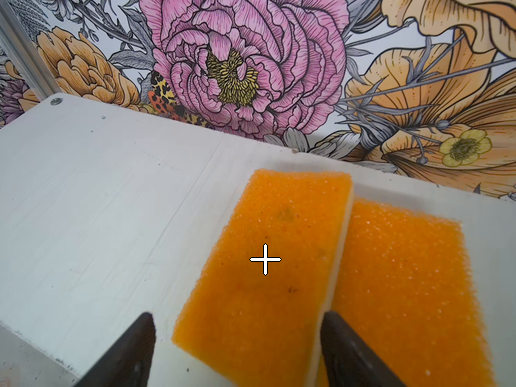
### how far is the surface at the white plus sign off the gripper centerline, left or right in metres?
right by 0.016

